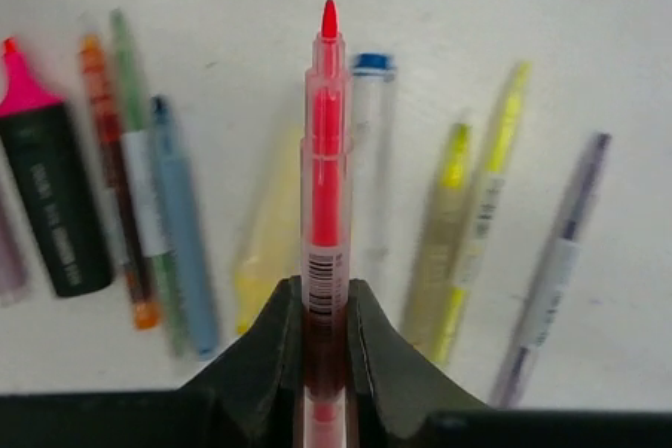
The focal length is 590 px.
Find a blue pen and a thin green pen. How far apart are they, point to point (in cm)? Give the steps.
Blue pen: pixel (174, 182), depth ≈ 22.3 cm
Thin green pen: pixel (137, 149), depth ≈ 22.0 cm
Offset across the image ≈ 1.8 cm
Depth offset = 22.3 − 22.0 = 0.3 cm
Straight-line distance = √(offset across the image² + depth offset²) = √(1.8² + 0.3²) = 1.8 cm
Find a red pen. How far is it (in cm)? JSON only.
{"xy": [326, 145], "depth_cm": 11.6}
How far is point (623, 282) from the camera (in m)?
0.247
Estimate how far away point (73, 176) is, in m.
0.217
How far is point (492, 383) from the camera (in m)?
0.250
